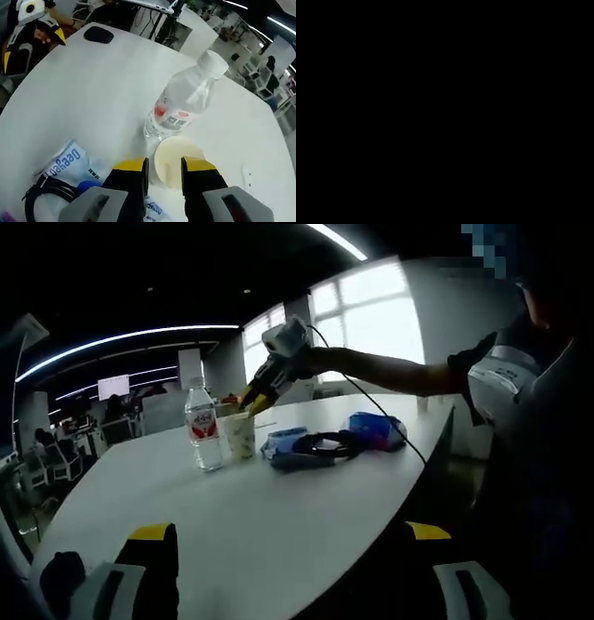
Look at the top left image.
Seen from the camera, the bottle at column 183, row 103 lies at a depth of 152 mm.
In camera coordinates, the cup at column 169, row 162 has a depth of 141 mm.
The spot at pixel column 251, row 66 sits 2480 mm from the camera.
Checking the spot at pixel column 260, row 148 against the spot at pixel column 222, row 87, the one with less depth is the spot at pixel column 260, row 148.
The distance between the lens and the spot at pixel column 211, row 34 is 1539 mm.
